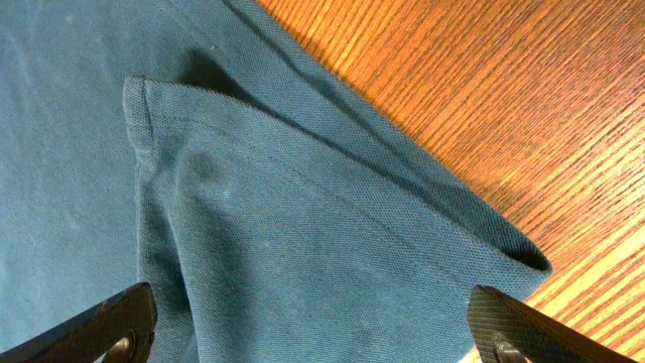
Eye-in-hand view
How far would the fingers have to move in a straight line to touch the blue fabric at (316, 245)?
I'd put it at 0.060 m.
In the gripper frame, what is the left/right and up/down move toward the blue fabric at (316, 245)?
Move 0.001 m to the left and 0.021 m down.
